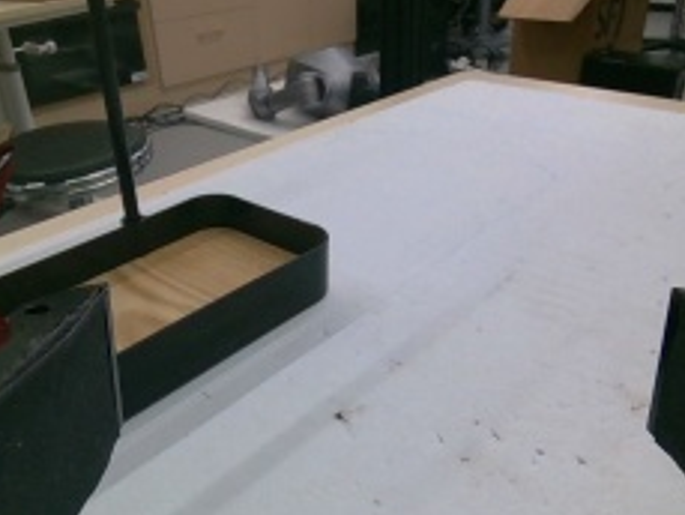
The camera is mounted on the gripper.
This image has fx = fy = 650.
Let me know the depth of point <58, 288>. In cm, please.

Around 31.1 centimetres

Distance of point <237, 97> from the lens in cm?

Around 293.7 centimetres

depth check: point <207, 181> vs point <294, 273>, which is farther

Point <207, 181>

